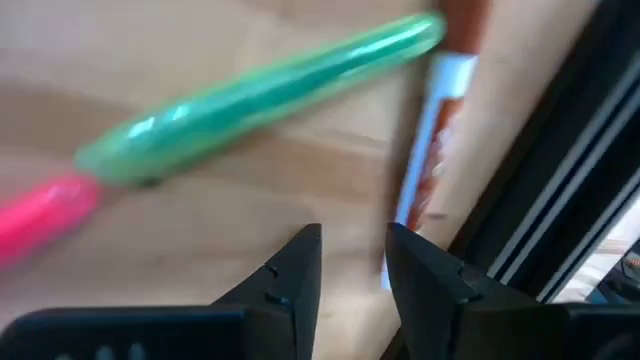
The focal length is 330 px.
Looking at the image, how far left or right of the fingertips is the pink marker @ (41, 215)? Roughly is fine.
Left 7 centimeters
